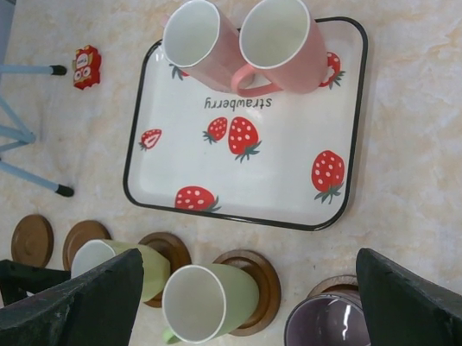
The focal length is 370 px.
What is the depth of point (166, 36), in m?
0.446
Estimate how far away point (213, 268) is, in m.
0.399
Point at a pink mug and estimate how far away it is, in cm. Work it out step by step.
Pixel: (281, 38)
Endpoints: (239, 46), (325, 46)
Size in the image = 325 − 239 = 86 px
Actual size ≈ 9.6 cm
Distance = focal length × actual size ÷ size in the image = 370 × 9.6 ÷ 86 = 41.3 cm
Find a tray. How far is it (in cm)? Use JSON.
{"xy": [273, 180], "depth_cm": 48.8}
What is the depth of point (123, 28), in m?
0.653
